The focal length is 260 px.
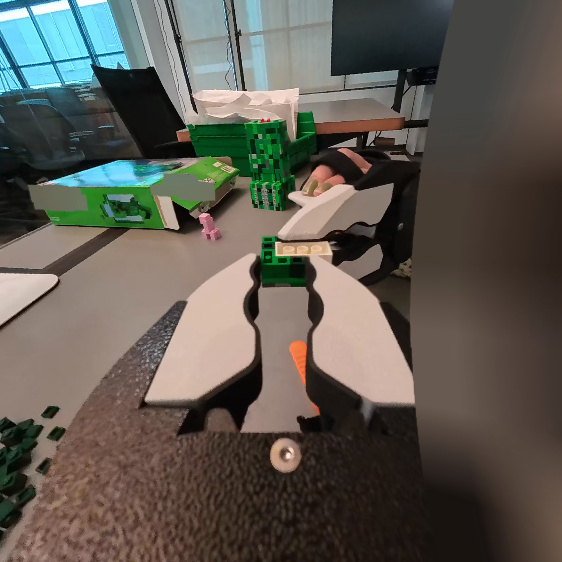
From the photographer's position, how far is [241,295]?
0.098m

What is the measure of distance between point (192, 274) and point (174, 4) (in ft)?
15.850

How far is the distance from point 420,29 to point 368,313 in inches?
118.48

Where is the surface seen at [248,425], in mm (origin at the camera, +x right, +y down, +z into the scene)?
(-22, 100, 183)

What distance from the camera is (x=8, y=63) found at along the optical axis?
3.826 m

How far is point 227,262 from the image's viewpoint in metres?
0.357

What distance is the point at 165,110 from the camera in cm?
141.7

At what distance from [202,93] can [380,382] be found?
747 millimetres

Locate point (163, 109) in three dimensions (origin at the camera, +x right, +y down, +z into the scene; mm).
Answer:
(-646, -944, 1403)

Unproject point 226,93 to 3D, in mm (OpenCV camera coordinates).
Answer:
(-127, -437, 592)

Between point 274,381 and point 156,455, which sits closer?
point 156,455

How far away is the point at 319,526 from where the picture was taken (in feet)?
0.138

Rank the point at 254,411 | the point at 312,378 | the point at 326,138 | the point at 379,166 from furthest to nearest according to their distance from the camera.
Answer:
the point at 326,138, the point at 254,411, the point at 379,166, the point at 312,378

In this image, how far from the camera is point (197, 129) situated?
67.0cm

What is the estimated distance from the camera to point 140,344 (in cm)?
7.8

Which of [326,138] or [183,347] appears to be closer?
[183,347]

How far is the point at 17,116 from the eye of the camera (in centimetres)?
268.7

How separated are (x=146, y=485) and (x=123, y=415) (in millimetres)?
20

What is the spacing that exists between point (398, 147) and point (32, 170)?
427.4 cm

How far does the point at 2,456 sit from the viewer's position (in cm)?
17.2

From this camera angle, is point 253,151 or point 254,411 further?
point 253,151

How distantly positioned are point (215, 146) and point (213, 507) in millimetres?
767

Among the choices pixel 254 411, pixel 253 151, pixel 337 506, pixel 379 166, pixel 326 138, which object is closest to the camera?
pixel 337 506
